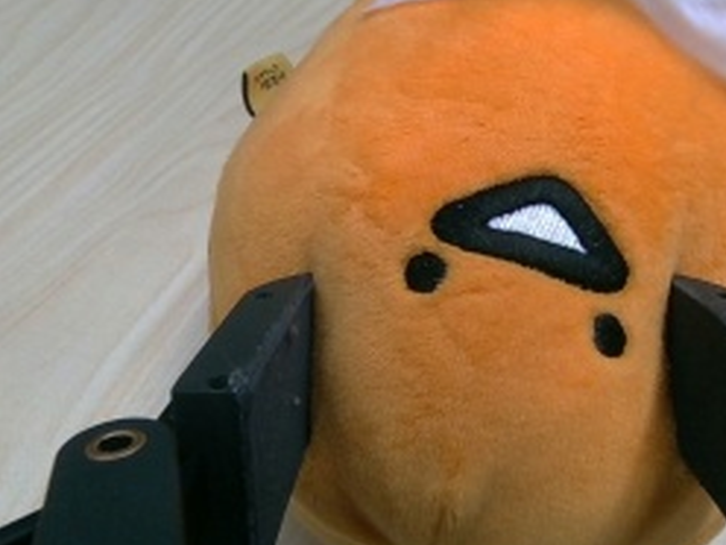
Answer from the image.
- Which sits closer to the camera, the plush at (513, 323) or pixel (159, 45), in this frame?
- the plush at (513, 323)
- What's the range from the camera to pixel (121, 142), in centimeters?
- 23.6 cm
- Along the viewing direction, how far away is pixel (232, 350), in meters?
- 0.074 m
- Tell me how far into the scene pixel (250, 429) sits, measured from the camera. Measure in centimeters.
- 6.7 cm
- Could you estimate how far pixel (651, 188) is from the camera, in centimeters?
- 8.7 cm
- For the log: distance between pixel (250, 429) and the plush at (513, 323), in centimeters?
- 3.5 cm
